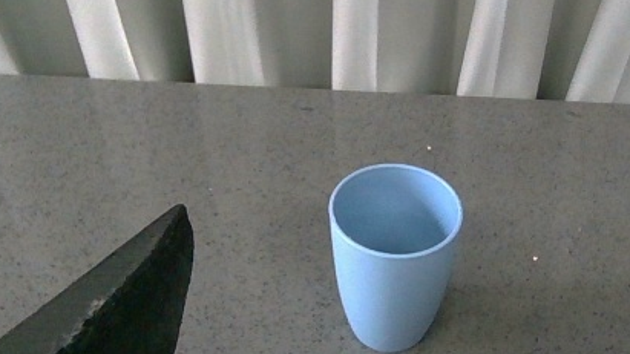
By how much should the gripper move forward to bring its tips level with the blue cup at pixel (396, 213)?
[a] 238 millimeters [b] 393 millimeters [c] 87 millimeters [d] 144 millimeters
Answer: a
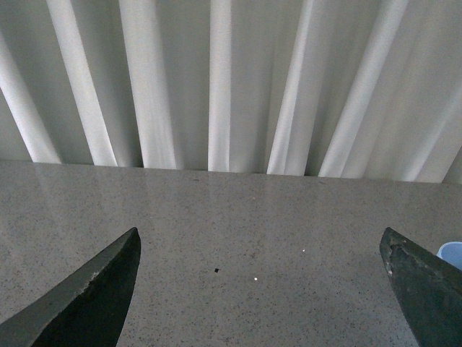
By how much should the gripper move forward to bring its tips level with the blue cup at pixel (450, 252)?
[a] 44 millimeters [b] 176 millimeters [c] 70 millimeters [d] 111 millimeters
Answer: b
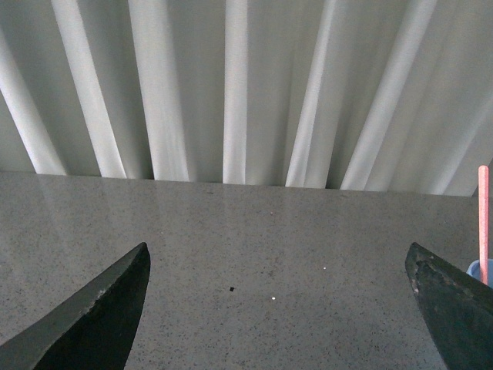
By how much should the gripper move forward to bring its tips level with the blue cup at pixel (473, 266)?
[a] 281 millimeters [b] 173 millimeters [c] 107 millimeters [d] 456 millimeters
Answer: b
